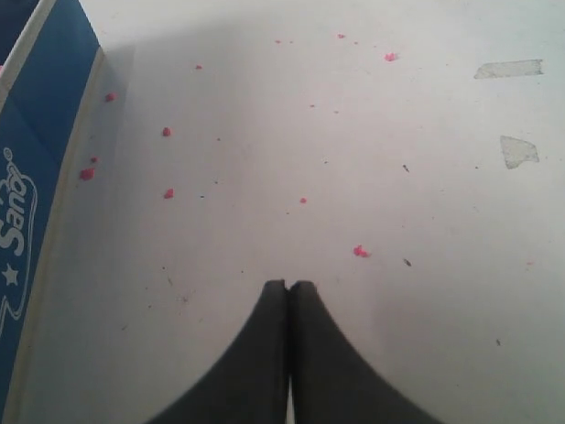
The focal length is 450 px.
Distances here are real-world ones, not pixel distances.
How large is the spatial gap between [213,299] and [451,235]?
14.3cm

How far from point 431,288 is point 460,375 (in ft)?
0.153

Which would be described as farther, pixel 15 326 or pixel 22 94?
pixel 22 94

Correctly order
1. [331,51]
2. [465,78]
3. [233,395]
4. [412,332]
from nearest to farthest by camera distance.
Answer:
[233,395] < [412,332] < [465,78] < [331,51]

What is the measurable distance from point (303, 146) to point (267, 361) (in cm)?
26.7

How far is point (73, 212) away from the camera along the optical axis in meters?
0.328

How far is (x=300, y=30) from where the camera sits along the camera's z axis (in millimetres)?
444

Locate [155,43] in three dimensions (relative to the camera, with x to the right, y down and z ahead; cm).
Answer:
(-13.6, -18.0, 47.8)

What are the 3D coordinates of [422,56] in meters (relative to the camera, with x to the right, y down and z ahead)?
(0.120, -0.134, 0.384)

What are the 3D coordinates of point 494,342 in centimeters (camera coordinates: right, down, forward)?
(10.2, 6.2, 22.1)

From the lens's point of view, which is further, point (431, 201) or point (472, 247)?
point (431, 201)

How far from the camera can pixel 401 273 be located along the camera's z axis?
9.97 inches

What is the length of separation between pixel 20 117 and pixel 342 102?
0.762 ft

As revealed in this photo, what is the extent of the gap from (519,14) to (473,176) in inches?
8.20

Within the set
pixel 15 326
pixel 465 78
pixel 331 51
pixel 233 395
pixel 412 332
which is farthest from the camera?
pixel 331 51

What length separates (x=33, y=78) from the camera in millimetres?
324

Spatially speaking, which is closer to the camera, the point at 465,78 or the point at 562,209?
the point at 562,209

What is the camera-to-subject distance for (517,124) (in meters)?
0.315

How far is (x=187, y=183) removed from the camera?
1.079 ft

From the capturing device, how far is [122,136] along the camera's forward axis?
0.379 meters

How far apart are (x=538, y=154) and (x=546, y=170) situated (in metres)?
0.015

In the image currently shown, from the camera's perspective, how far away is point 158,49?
0.467 metres

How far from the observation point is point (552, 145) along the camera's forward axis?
0.297 meters
